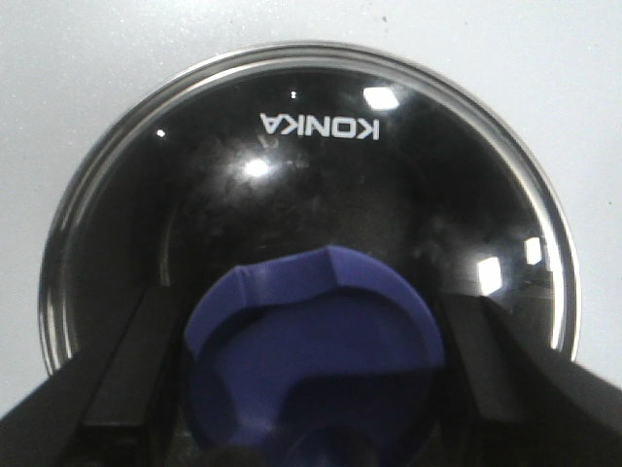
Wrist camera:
depth of the surface at (122, 288)
Use centimetres. Answer: Approx. 15.7 centimetres
depth of the surface at (362, 348)
Use centimetres. Answer: Approx. 9.2 centimetres
depth of the surface at (19, 397)
Use centimetres. Answer: Approx. 24.9 centimetres
depth of the surface at (430, 377)
Use centimetres. Answer: Approx. 9.1 centimetres
depth of the surface at (550, 191)
Use centimetres. Answer: Approx. 15.3 centimetres
